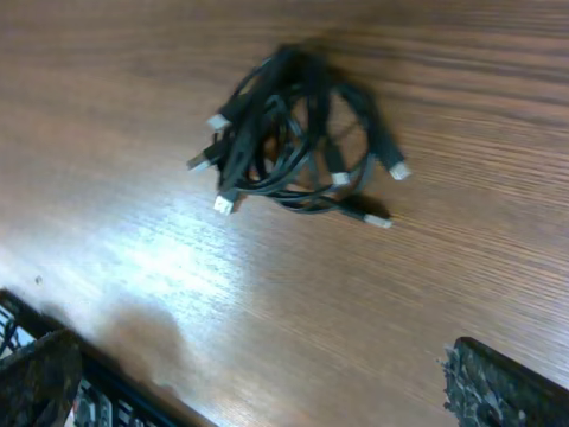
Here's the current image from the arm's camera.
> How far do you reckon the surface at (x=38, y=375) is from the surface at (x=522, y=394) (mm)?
93
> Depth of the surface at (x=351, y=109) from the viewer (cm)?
23.0
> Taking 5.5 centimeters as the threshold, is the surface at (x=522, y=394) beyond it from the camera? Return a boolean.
true
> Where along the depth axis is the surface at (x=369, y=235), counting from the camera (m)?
0.241
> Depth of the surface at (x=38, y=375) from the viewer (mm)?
76
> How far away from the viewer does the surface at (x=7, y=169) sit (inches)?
18.4
